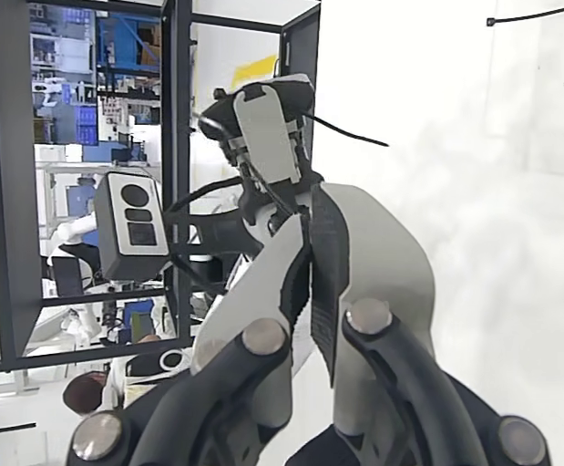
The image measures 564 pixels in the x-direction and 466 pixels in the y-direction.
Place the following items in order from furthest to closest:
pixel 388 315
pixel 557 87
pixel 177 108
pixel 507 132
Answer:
pixel 177 108
pixel 507 132
pixel 557 87
pixel 388 315

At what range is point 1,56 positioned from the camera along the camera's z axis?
2.519 feet

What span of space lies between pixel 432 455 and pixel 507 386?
1.001ft

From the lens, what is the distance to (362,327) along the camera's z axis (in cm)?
8.2

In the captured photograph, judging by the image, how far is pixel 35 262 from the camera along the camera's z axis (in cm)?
101.0

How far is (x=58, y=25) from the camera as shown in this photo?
378.1cm

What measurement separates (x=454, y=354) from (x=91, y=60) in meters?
4.270

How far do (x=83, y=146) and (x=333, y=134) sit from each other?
417.9 centimetres

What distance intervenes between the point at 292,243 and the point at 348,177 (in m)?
0.421

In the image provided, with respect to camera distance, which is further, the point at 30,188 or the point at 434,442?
the point at 30,188

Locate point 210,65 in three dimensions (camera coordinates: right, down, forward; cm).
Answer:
(-61.1, -135.7, 357.3)

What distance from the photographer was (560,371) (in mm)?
279

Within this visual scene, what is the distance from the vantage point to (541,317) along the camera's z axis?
29.0cm

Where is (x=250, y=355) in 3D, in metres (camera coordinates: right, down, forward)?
(-0.006, 0.022, 0.082)

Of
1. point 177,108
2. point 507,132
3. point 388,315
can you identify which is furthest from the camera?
point 177,108

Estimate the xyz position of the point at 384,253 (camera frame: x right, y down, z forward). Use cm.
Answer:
(2.2, 0.5, 9.7)

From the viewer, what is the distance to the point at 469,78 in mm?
334

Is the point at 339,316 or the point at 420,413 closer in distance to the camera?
the point at 420,413

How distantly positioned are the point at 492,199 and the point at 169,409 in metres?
0.309

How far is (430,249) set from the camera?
39.5cm

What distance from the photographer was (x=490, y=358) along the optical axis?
336 mm

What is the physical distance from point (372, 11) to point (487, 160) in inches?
9.36

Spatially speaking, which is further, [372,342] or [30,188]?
[30,188]
